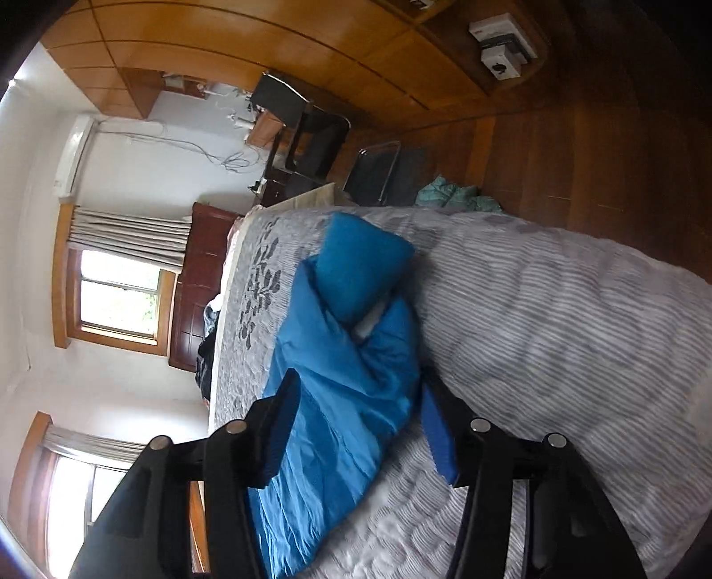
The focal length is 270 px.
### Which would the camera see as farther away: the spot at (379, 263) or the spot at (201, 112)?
spot at (201, 112)

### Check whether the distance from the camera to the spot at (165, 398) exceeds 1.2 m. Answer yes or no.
yes

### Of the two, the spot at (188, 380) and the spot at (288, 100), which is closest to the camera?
spot at (288, 100)

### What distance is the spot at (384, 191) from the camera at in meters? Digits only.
1.3

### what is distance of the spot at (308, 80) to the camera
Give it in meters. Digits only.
1.0

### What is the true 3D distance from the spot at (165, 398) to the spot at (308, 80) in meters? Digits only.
3.4

